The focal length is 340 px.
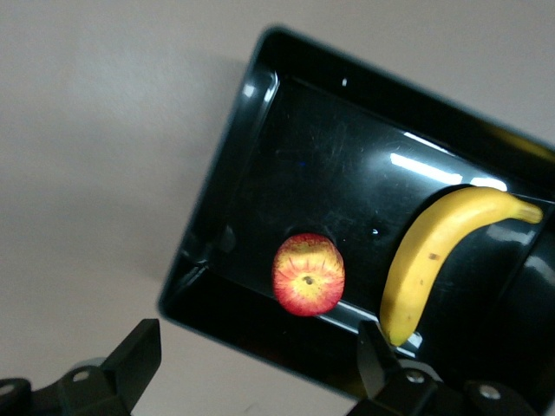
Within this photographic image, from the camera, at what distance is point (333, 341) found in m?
0.334

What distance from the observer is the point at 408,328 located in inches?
12.69

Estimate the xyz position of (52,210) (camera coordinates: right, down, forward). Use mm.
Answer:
(-252, -2, 369)

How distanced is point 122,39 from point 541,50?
403 millimetres

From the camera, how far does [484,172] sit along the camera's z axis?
13.04 inches

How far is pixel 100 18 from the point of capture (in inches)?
13.13

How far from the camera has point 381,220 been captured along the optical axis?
0.346 meters

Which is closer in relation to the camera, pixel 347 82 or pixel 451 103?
pixel 451 103

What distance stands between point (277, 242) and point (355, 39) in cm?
21.5

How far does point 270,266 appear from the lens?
0.364 metres

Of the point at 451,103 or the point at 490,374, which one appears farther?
the point at 490,374

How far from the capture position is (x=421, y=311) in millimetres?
319

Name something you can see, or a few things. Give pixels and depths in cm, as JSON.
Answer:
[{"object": "apple", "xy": [308, 273], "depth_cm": 29.3}, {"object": "banana", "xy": [425, 259], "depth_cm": 30.8}]

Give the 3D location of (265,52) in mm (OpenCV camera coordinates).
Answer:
(-11, -121, 253)

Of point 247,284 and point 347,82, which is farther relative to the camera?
point 247,284

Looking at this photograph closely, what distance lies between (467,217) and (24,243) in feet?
1.534

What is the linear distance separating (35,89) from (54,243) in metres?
0.165

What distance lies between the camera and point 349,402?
0.383 metres
